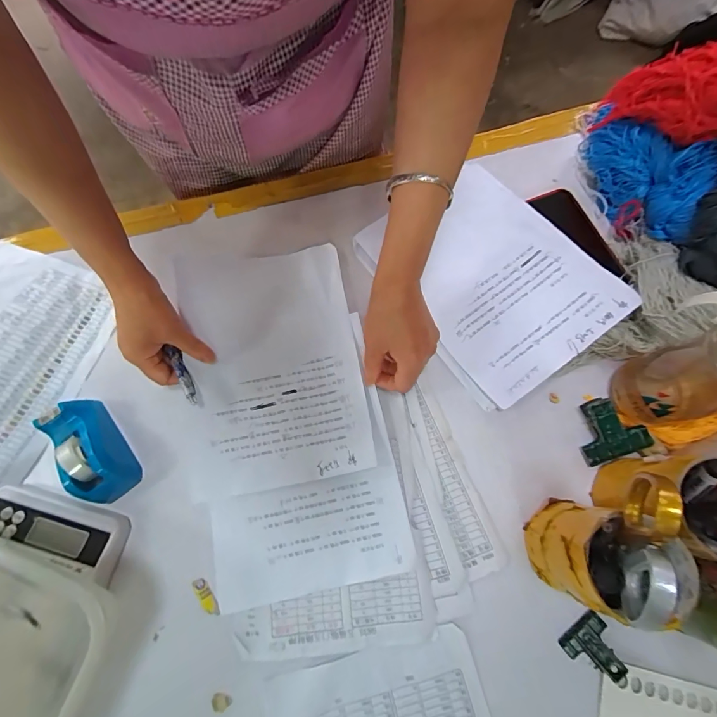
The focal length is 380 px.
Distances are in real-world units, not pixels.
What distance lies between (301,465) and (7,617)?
0.313 m

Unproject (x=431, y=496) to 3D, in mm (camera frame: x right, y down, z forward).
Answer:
(80, 153, 420)

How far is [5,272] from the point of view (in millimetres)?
492

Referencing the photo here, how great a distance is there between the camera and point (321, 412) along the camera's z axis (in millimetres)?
449

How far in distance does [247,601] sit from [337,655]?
4.13 inches

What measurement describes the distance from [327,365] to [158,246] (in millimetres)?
297

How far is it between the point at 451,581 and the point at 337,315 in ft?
1.061

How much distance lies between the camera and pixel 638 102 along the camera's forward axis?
0.453 meters

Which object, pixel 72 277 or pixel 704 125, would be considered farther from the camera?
pixel 72 277

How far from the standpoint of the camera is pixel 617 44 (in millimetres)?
1564

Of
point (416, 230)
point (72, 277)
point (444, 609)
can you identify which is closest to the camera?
point (416, 230)

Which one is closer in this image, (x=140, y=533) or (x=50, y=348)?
(x=140, y=533)

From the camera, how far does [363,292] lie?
0.495 meters

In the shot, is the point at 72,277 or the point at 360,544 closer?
the point at 360,544

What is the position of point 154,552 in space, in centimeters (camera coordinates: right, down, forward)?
(-22.5, 21.4, 41.8)

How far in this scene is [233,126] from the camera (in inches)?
16.43

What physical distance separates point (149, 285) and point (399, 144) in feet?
0.931

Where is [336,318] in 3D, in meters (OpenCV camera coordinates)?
(-0.028, -0.050, 0.480)

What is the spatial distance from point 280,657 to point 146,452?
0.867 ft

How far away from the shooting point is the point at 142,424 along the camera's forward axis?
459 mm

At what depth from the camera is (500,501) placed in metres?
0.418

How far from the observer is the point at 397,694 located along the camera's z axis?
0.370 meters

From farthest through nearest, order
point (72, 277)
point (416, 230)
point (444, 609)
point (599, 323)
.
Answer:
point (72, 277), point (599, 323), point (444, 609), point (416, 230)
